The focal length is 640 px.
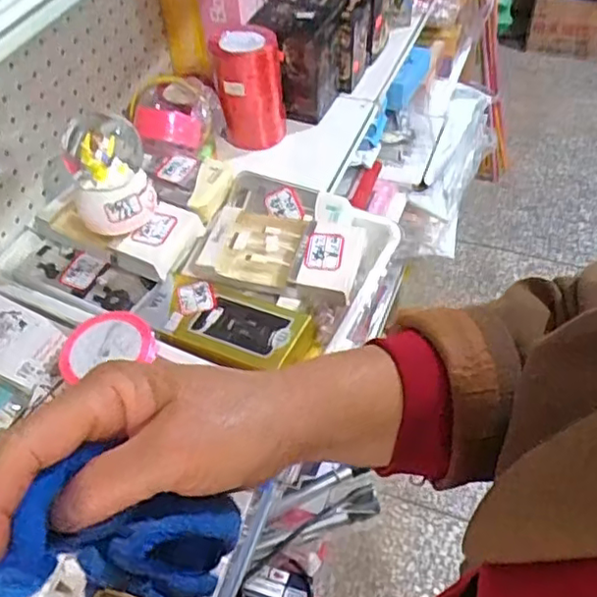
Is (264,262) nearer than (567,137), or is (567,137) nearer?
(264,262)

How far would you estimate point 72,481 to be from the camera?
0.815 ft

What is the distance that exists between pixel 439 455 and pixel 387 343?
6.7 cm

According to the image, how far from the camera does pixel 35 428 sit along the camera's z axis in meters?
0.237

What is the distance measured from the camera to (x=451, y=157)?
61.44 inches

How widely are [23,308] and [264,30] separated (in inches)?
17.53

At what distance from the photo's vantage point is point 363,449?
0.319m

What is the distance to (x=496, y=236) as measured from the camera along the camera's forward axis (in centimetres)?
195.2

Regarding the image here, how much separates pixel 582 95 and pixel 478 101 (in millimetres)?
1070

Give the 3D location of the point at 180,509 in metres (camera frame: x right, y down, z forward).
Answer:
(-0.046, 0.082, 0.248)

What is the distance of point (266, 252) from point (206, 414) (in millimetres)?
410

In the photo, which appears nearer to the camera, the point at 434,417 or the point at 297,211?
the point at 434,417

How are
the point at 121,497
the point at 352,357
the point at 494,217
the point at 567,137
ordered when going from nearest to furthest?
the point at 121,497 → the point at 352,357 → the point at 494,217 → the point at 567,137

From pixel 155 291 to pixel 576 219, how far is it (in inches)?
68.66

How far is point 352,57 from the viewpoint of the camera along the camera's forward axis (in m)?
0.900

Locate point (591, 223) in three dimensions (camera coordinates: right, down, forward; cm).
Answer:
(93.4, -23.9, 203.8)

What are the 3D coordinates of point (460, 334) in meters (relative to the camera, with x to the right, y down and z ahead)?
(0.084, 0.019, 0.333)

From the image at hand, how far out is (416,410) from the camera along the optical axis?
322 millimetres

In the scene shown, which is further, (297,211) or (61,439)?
(297,211)

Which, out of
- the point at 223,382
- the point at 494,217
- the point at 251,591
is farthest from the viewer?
the point at 494,217

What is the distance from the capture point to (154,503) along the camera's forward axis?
24.4cm

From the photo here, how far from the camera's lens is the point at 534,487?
0.228m

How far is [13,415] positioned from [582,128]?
2.375 metres
